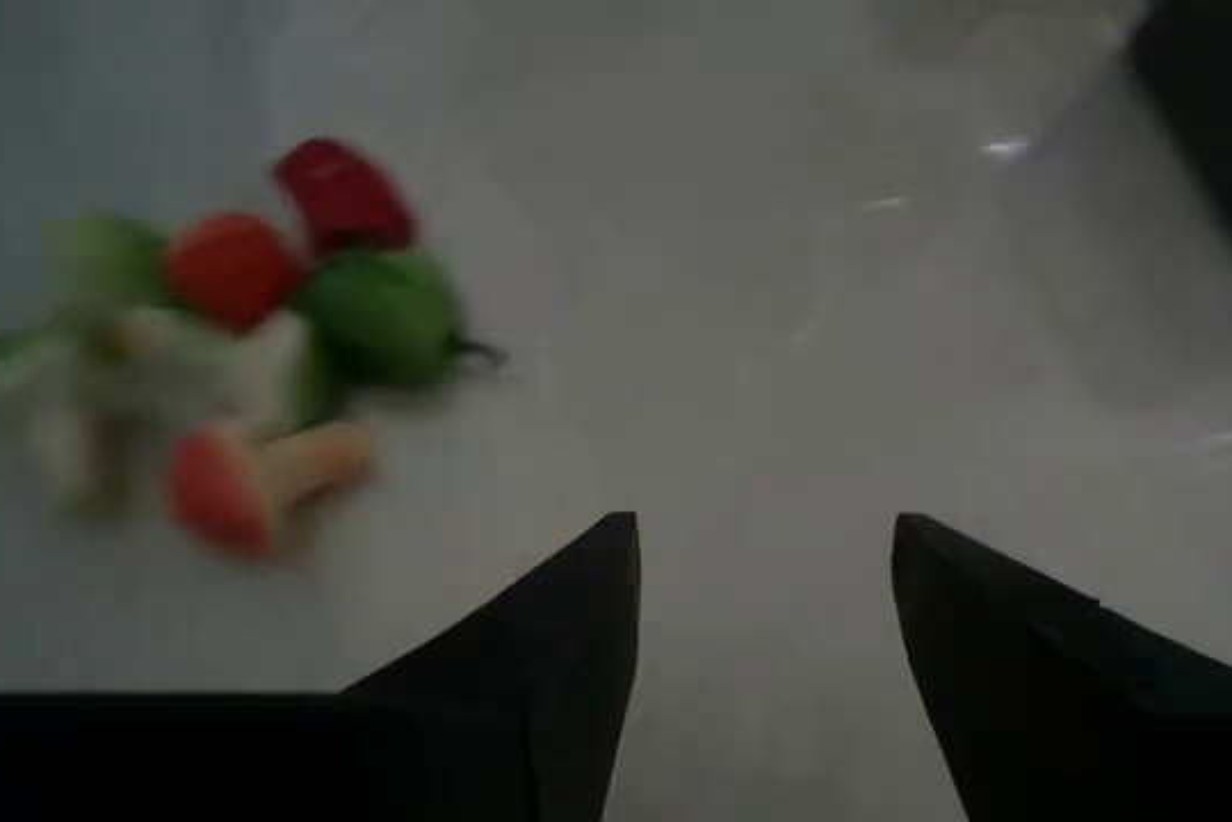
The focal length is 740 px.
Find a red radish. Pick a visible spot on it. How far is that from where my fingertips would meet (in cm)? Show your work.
Where the fingertips would meet: at (775, 542), depth ≈ 10.9 cm
Red radish: at (233, 266), depth ≈ 15.9 cm
Ahead = object depth − fingertip depth = 15.9 − 10.9 = 5.0 cm
Right of the fingertips ≈ -11.2 cm
Down from the fingertips ≈ -5.1 cm
Straight-line distance = √(ahead² + right² + down²) = √(5.0² + (-11.2)² + (-5.1)²) = 13.3 cm
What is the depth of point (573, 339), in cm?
18.9
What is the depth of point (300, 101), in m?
0.205
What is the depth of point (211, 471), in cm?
13.8
